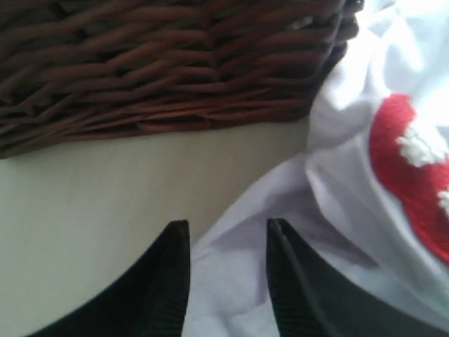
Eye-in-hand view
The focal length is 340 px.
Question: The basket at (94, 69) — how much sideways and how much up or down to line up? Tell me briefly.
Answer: Correction is 5.6 centimeters to the left and 5.3 centimeters up.

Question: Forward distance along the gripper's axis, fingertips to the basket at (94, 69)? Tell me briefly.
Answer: Close to 5.0 centimeters.

